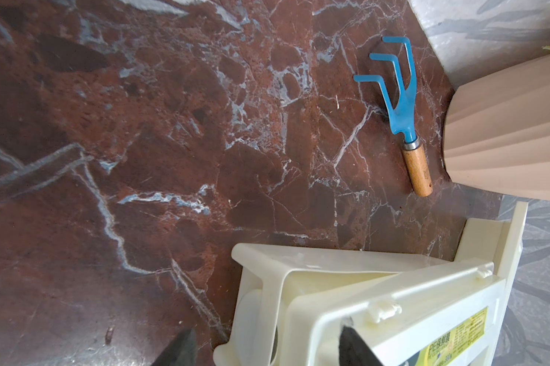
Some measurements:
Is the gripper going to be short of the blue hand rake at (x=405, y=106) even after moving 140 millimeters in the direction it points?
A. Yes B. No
A. Yes
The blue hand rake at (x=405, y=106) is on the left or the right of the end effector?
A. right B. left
A. right
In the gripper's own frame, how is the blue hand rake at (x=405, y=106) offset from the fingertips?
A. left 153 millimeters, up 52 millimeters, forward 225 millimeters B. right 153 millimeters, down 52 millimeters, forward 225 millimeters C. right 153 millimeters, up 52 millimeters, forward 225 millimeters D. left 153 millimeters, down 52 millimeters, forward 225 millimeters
C. right 153 millimeters, up 52 millimeters, forward 225 millimeters
